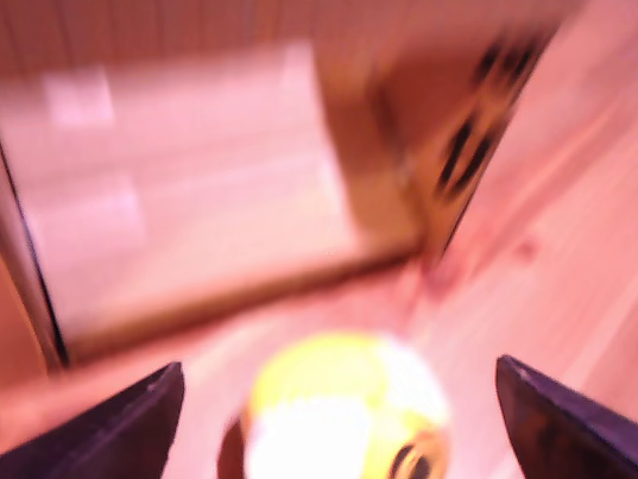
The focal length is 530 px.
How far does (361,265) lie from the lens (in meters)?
0.192

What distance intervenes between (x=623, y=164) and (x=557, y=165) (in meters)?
0.035

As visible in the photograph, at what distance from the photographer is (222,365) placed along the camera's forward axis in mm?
163

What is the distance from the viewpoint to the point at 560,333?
18.7cm

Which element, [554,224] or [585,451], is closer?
[585,451]

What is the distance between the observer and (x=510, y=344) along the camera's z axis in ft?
0.596

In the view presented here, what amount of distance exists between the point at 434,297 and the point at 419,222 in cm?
3.2

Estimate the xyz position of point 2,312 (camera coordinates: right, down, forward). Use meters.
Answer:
(-0.096, 0.022, 0.163)

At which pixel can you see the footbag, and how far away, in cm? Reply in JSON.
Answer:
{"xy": [343, 443], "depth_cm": 10.5}

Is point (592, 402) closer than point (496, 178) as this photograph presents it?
Yes

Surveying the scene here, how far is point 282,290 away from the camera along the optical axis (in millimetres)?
182

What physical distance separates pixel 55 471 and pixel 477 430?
0.122 meters

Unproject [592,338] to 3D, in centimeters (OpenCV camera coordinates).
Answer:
(9.6, 3.5, 18.8)

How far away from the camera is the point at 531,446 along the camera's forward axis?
10.7cm

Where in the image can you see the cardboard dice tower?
[208, 181]

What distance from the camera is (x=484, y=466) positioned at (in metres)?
0.155

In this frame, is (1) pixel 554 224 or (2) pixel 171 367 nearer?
(2) pixel 171 367

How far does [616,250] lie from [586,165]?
0.051 meters

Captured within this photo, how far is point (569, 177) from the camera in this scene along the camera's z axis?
0.796 feet
